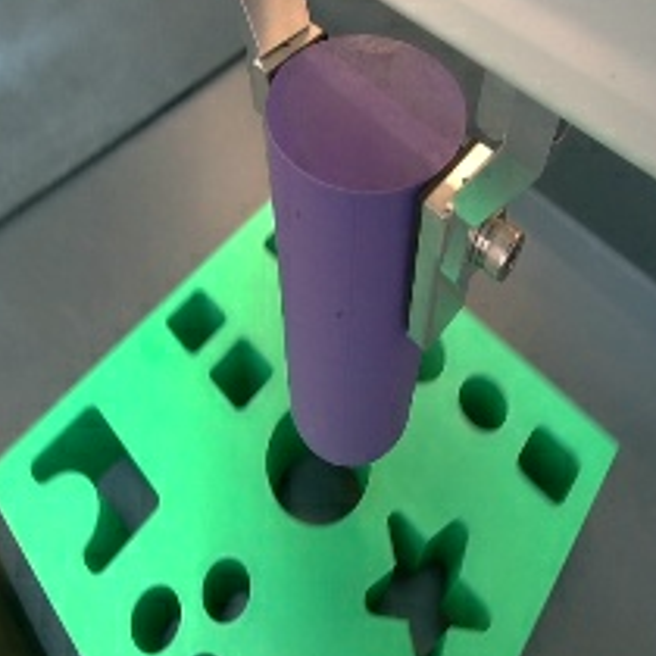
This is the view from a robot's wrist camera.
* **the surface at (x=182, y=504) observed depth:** 232mm
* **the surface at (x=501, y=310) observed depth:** 347mm
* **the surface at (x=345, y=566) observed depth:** 220mm
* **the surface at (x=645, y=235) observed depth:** 351mm
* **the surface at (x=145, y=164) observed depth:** 410mm
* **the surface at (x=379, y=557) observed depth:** 222mm
